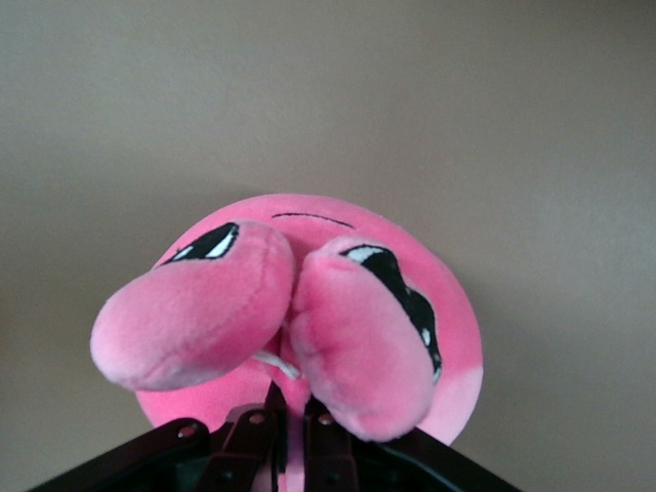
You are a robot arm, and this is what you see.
Input: The plush seen at (309, 327) — depth? Round it.
Output: 0.11 m, roughly.
Input: What's the z-distance of the spot at pixel (318, 131) from the camera? Round it.
Output: 0.26 m.
Input: What is the true 3D distance from the spot at pixel (577, 436) to the plush seen at (309, 327)? Round it.
Output: Looks like 0.28 m.
Input: Let me know the depth of the spot at pixel (113, 470). Round it.
Output: Around 0.10 m.
Input: Camera distance of the spot at pixel (352, 370)? Round it.
Output: It's roughly 0.10 m from the lens.
Input: Please give distance of the spot at pixel (466, 373) from the spot at pixel (318, 131). Round it.
Output: 0.17 m
